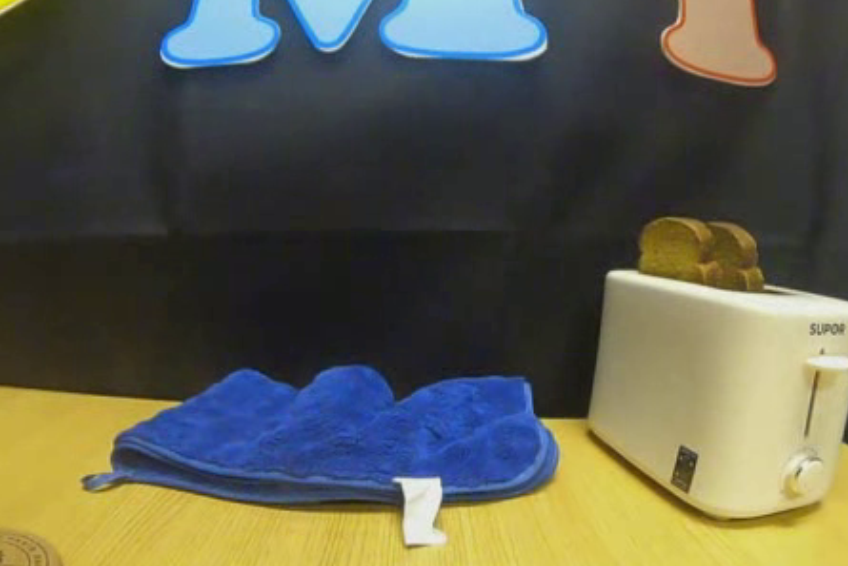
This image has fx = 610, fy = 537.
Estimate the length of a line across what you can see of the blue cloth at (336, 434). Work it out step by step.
Actual size ≈ 29.6 cm
Opposite edges: (122, 434), (549, 434)
Size in the image = 549 − 122 = 427 px
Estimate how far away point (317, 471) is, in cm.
35.1
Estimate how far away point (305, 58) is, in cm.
54.5
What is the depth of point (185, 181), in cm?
56.7
